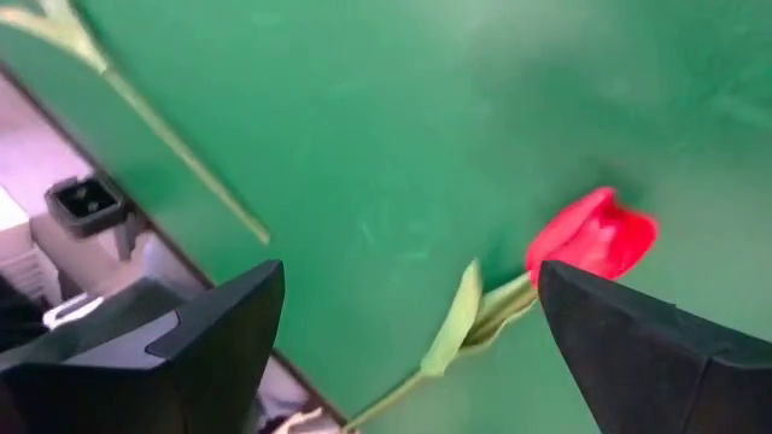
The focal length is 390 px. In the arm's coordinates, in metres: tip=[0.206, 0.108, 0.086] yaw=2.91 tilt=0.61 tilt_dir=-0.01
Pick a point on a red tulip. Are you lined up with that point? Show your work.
Red tulip: pixel (598, 236)
Spot straight below the gripper: (523, 173)
Error right in the image ≈ 0.038 m
Error up in the image ≈ -0.008 m
Image right, in the arm's axes = (cos(yaw), sin(yaw)) = (cos(2.91), sin(2.91)) = (-0.973, 0.230)
Image up, in the arm's axes = (-sin(yaw), cos(yaw)) = (-0.230, -0.973)
Move = error right × image right + error up × image up = 0.038 × (-0.973, 0.230) + (-0.008) × (-0.230, -0.973) = (-0.035, 0.017) m
Target = tip + move = (0.206, 0.108) + (-0.035, 0.017) = (0.171, 0.125) m
Length of the move = √((-0.035)² + 0.017²) = 0.039 m
Lined up (within 0.02 m)? 0.039 ≥ 0.02, so no
